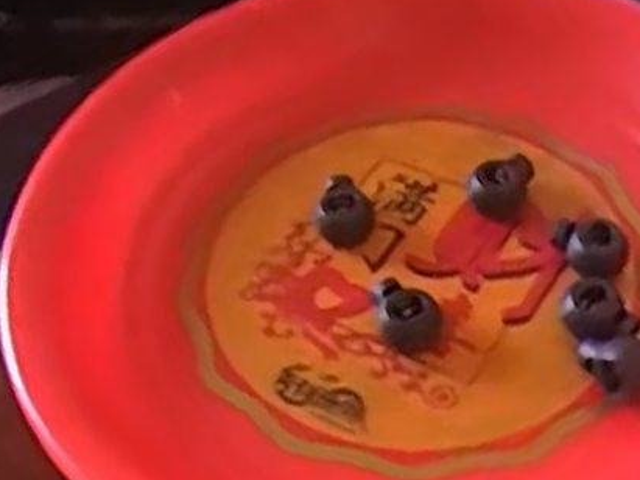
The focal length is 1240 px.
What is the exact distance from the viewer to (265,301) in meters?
0.361

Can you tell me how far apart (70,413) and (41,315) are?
0.032 m

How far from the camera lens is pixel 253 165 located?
15.80 inches

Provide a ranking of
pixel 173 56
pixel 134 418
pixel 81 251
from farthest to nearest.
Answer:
pixel 173 56, pixel 81 251, pixel 134 418

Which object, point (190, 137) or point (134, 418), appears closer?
point (134, 418)

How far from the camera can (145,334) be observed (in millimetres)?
349

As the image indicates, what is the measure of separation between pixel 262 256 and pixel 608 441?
0.117 m

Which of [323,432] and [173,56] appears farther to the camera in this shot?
[173,56]

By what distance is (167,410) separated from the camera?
0.331m

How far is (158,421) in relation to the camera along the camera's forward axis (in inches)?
12.87

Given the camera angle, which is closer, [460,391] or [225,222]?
[460,391]

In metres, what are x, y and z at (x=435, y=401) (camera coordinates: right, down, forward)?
(0.031, 0.044, 0.334)

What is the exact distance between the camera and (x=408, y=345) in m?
0.342

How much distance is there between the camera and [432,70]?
0.438m

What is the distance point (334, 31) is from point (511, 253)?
0.104m

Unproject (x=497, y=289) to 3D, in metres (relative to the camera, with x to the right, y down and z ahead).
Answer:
(0.051, 0.014, 0.357)

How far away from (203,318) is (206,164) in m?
0.070

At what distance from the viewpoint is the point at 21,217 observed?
0.368 meters

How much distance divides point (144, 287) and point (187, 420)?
5.1 centimetres

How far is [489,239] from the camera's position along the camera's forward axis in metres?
0.369

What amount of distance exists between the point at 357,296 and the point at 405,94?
0.108 meters

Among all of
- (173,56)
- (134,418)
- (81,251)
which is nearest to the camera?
(134,418)

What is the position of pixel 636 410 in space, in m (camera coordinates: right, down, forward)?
(0.083, 0.045, 0.322)
